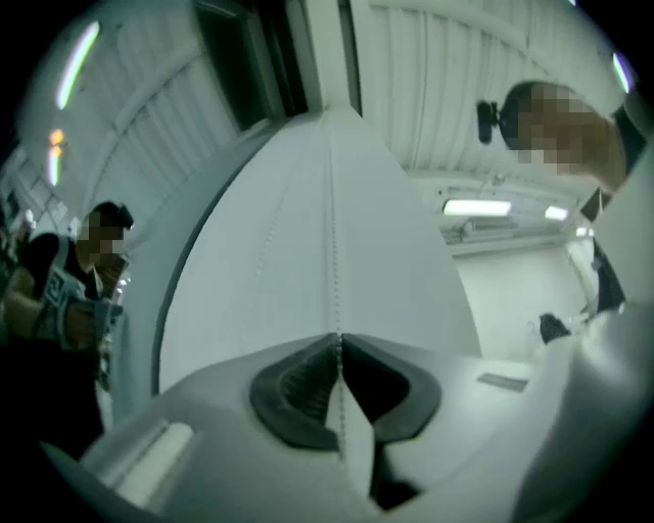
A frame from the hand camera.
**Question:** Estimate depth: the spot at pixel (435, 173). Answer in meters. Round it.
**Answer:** ~1.30 meters.

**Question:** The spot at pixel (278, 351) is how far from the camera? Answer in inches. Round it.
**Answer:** ~3 inches.

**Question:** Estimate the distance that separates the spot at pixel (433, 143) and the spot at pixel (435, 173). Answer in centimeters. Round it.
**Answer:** ~31 centimeters.

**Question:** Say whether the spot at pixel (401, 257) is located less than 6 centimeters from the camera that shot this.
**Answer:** No.

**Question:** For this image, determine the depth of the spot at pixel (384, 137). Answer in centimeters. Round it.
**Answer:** ~111 centimeters.

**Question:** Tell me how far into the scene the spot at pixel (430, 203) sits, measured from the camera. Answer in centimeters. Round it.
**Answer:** ~173 centimeters.

